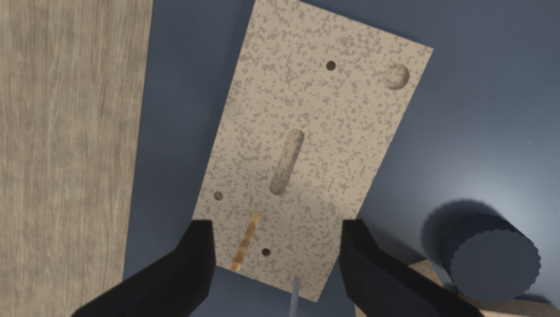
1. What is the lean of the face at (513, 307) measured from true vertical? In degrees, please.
0°
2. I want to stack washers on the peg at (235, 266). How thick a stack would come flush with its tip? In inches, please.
2.4 in
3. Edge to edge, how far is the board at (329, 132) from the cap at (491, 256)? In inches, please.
2.5 in
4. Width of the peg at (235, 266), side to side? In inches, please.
0.2 in
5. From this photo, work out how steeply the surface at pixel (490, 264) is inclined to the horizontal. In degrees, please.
0°
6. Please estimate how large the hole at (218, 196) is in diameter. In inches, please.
0.3 in
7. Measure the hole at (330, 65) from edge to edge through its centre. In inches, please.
0.2 in
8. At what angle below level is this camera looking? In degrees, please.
73°
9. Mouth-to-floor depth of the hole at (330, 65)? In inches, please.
0.2 in
